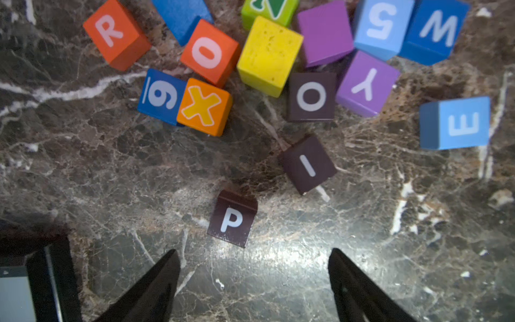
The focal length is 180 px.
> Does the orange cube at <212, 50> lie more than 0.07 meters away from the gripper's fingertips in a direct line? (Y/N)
Y
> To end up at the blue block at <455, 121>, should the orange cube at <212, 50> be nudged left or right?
right
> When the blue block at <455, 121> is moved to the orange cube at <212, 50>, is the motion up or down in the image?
up
